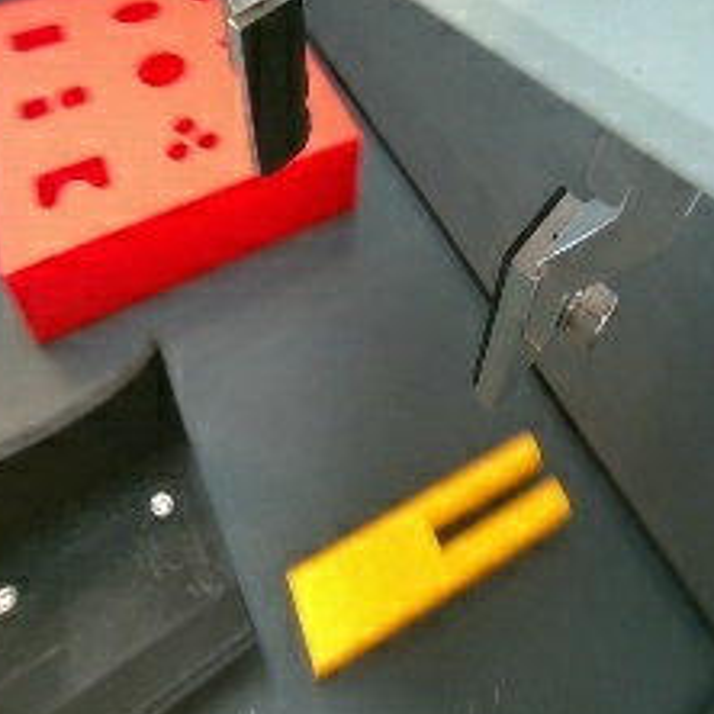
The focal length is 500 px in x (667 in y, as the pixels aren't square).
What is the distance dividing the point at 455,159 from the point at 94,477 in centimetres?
28.3

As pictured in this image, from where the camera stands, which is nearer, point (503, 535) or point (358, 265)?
point (503, 535)

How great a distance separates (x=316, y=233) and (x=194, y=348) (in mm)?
111

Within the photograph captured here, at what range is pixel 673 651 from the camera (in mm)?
257

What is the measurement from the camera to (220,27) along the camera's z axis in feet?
1.290

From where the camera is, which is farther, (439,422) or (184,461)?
(439,422)

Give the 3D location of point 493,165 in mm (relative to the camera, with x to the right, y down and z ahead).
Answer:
(96, -101, 350)

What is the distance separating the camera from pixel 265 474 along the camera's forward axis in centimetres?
28.4

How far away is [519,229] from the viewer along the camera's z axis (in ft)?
1.094

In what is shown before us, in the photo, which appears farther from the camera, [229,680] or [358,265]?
[358,265]

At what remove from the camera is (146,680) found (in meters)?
0.211

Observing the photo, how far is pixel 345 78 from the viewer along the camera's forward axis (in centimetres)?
44.6

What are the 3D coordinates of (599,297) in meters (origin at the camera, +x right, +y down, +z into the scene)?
(0.051, -0.009, 0.105)

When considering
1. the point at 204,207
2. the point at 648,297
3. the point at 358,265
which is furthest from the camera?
the point at 358,265

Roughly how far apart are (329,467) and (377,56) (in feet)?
0.911

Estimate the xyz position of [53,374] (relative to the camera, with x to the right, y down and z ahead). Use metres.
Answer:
(-0.185, 0.008, 0.302)

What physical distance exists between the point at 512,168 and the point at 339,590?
0.235m

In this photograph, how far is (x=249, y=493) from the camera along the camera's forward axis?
278mm

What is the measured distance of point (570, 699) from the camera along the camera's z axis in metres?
0.244

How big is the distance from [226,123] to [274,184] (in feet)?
0.161

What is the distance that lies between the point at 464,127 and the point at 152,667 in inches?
12.60

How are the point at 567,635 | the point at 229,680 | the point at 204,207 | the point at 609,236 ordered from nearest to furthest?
the point at 609,236, the point at 229,680, the point at 567,635, the point at 204,207

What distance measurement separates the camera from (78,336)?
31.5cm
